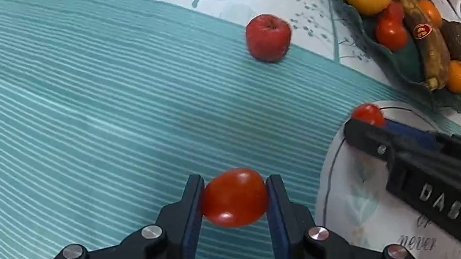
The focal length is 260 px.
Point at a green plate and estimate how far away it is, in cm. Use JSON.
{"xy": [407, 71], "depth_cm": 22.1}
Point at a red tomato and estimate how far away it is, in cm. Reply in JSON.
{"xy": [235, 198], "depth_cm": 10.5}
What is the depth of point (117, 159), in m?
0.137
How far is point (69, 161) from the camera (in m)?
0.129
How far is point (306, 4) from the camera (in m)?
0.236
